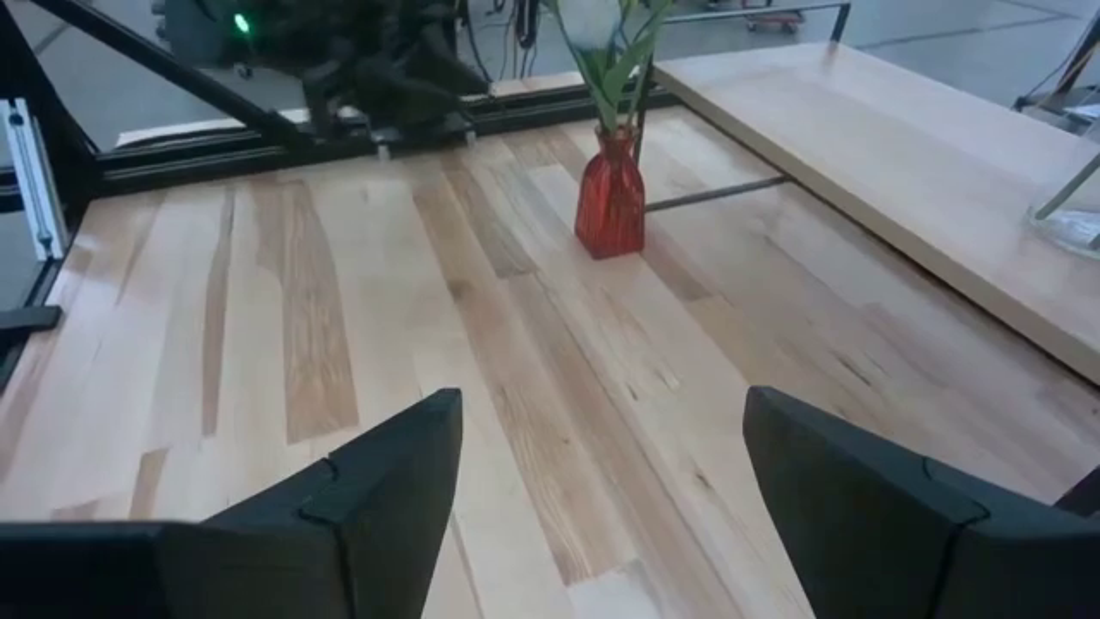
Assuming the bloom and the red vase were identical in real size, which would cover fewer pixels, the red vase or the bloom?
the red vase
Were the two exactly the same model, which would appear bigger in this gripper's view, the bloom or the red vase?
the bloom
